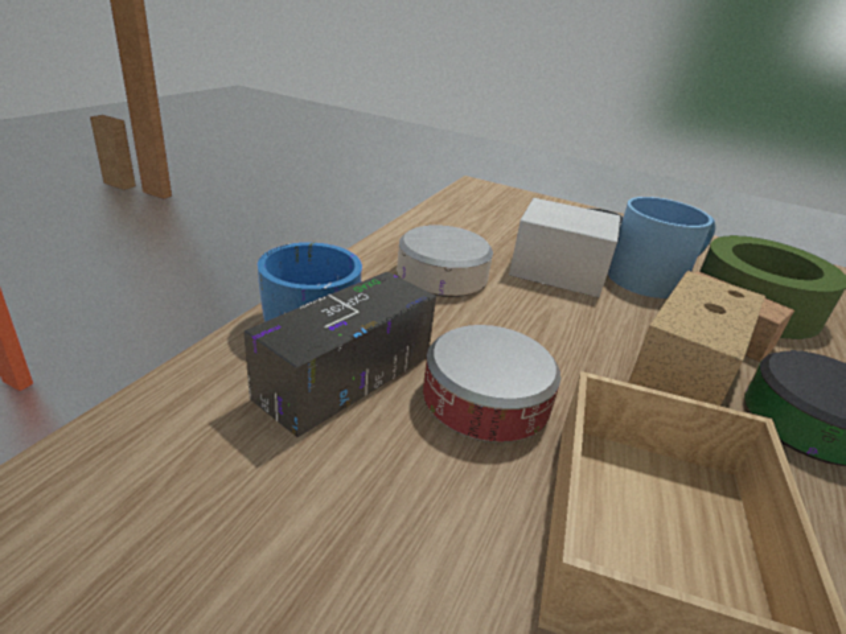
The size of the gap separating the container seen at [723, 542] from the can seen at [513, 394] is 0.9cm.
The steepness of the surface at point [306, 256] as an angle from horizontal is 89 deg.
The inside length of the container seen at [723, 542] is 12.6cm.
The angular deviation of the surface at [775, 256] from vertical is 0 deg.
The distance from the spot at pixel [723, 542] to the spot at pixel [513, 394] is 12.9cm.
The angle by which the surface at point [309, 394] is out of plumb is 0 deg.
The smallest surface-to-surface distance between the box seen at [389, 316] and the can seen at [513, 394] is 1.4cm.
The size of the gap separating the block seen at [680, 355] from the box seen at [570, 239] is 6.4cm.
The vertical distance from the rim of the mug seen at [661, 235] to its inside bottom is 7.0cm.
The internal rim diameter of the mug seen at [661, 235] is 7.0cm.
